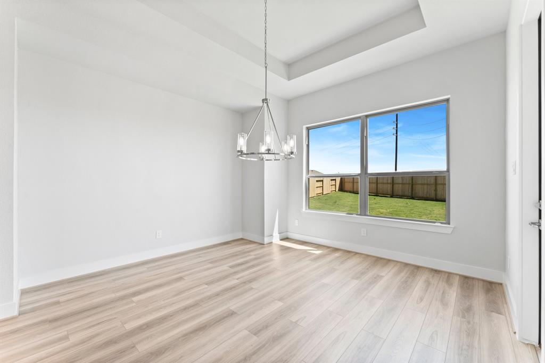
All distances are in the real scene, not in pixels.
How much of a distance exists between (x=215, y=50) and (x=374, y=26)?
203cm

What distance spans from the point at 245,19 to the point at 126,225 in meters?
3.19

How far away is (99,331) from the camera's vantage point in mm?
1901

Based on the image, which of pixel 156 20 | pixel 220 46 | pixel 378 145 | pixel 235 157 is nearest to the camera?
pixel 156 20

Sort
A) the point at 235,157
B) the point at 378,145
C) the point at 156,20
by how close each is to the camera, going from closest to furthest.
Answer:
the point at 156,20 → the point at 378,145 → the point at 235,157

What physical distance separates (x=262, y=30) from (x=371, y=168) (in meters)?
2.59

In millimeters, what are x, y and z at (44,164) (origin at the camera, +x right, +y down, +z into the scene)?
(-2668, -202, 2793)

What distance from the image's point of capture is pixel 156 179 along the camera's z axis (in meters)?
3.78

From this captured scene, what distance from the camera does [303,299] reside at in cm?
239

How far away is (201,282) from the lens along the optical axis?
9.19 feet

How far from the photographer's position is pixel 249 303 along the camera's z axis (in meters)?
2.33

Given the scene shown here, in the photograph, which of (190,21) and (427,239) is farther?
(427,239)

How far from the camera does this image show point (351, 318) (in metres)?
2.07

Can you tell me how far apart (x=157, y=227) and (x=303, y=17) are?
11.8 ft

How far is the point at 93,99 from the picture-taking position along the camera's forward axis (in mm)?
3154

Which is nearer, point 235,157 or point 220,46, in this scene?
point 220,46

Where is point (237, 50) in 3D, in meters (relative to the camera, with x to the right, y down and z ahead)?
(-0.46, -1.73, 3.17)

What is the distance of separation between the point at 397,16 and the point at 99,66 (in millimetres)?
3707

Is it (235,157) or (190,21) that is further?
(235,157)

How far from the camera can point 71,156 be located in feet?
9.77

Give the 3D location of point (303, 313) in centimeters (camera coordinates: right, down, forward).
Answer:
(27, 119, 214)

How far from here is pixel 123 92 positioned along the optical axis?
11.2 ft

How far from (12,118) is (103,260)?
1.94 m
